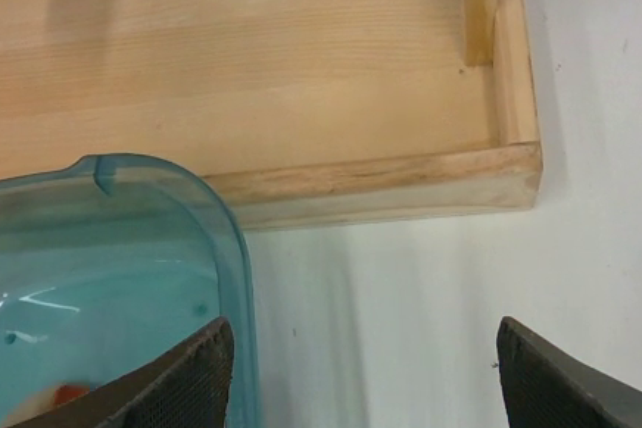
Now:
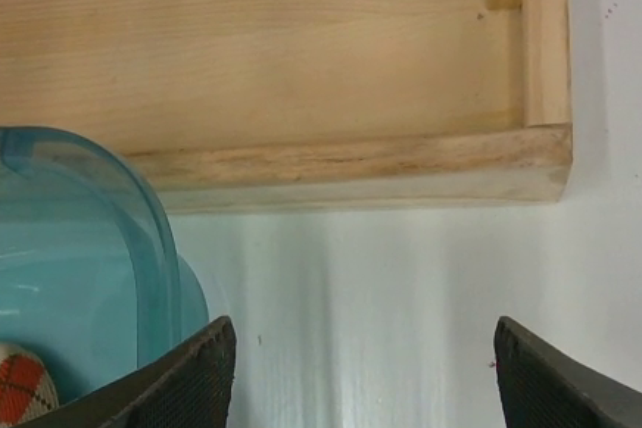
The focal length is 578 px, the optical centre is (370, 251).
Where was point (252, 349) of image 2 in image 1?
[288, 340]
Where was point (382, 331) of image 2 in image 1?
[398, 317]
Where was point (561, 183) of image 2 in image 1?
[534, 189]
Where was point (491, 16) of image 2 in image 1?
[469, 71]
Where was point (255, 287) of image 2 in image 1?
[288, 289]
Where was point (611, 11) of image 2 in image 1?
[560, 65]
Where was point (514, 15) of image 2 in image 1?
[487, 69]
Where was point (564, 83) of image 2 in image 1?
[532, 112]
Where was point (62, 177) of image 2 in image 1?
[142, 193]
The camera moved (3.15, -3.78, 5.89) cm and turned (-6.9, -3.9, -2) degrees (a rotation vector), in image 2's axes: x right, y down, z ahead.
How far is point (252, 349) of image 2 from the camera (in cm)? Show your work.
In image 1: (288, 340)
Lens distortion: small
With the camera's turn undone = (288, 340) rotated by (6.9, 3.9, 2) degrees = (327, 267)
Disparity in y = 267 - 349 = -82 px
Pixels from centre = 267 - 251 = 16 px
Depth = (focal length * move down - pixels from centre * move ahead) / disparity = (578 * (-3.78) - 16 * 5.89) / (-82) = (-2184.84 - 94.24) / (-82) = -2279.08 / (-82) = 27.8 cm
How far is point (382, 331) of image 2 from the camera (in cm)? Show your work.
In image 1: (398, 317)
Lens distortion: small
With the camera's turn undone = (398, 317) rotated by (6.9, 3.9, 2) degrees = (436, 249)
Disparity in y = 249 - 331 = -82 px
Pixels from centre = 249 - 251 = -2 px
Depth = (focal length * move down - pixels from centre * move ahead) / disparity = (578 * (-3.78) - (-2) * 5.89) / (-82) = (-2184.84 - (-11.78)) / (-82) = -2173.06 / (-82) = 26.5 cm
